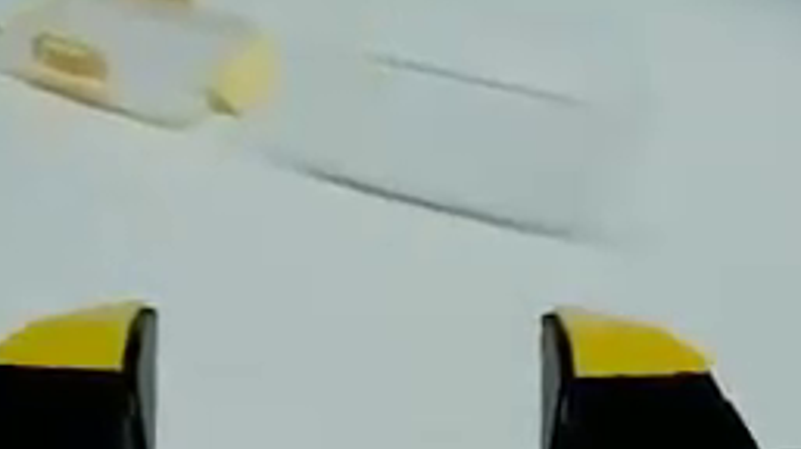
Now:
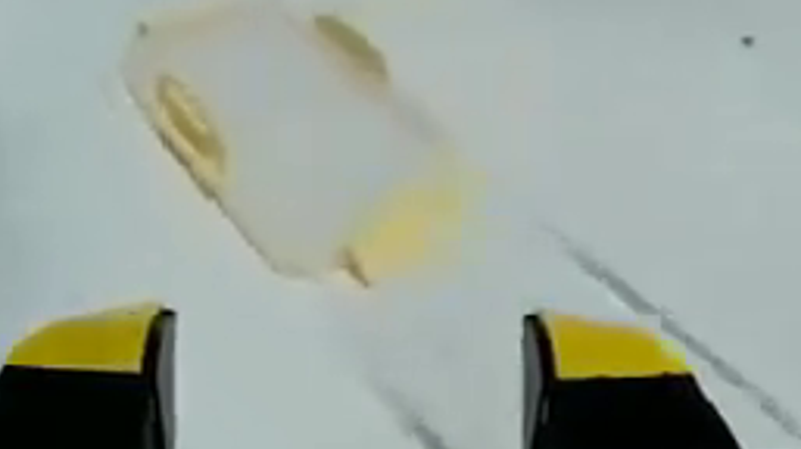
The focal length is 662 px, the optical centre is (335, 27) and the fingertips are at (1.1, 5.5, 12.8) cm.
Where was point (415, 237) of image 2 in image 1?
[262, 79]
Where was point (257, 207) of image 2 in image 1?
[140, 93]
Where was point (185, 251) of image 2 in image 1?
[95, 148]
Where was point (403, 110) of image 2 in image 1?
[217, 17]
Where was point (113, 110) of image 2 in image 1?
out of view
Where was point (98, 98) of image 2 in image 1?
out of view
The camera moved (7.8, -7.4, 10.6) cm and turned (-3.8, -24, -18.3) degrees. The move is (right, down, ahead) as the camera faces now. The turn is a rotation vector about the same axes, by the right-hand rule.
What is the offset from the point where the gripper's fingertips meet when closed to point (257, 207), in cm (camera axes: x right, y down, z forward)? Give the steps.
In image 1: (140, 93)
Lens distortion: small
Without the rotation = (140, 93) rotated by (3.8, 24, 18.3) degrees = (415, 29)
Disparity in y = 29 − 207 = -178 px
Pixels from centre = 29 − 27 = 2 px
Depth = (focal length × move down − pixels from centre × move ahead) / disparity = (662 × (-7.4) − 2 × 10.6) / (-178) = (-4898.8 − 21.2) / (-178) = -4920 / (-178) = 27.6 cm
Right of the camera ≈ -3.4 cm
Down from the camera ≈ 7.8 cm
From the fingertips = (right, down, depth) − fingertips = (-3.4, 7.8, 27.6) − (1.1, 5.5, 12.8) = (-4.5, 2.3, 14.8) cm
Between the fingers? no
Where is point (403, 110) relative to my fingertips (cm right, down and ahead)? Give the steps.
In image 1: (217, 17)
Lens distortion: small
Without the rotation = (217, 17) rotated by (3.8, 24, 18.3) degrees = (511, -20)
Disparity in y = -20 − 110 = -130 px
Pixels from centre = -20 − 27 = -47 px
Depth = (focal length × move down − pixels from centre × move ahead) / disparity = (662 × (-7.4) − (-47) × 10.6) / (-130) = (-4898.8 − (-498.2)) / (-130) = -4400.6 / (-130) = 33.9 cm
Right of the camera = (x − centre x) × depth / focal length = (403 − 335) × 33.9 / 662 = 3.5 cm
Down from the camera = (y − centre y) × depth / focal length = (110 − 27) × 33.9 / 662 = 4.3 cm
From the fingertips = (right, down, depth) − fingertips = (3.5, 4.3, 33.9) − (1.1, 5.5, 12.8) = (2.4, -1.2, 21.1) cm
Between the fingers? no
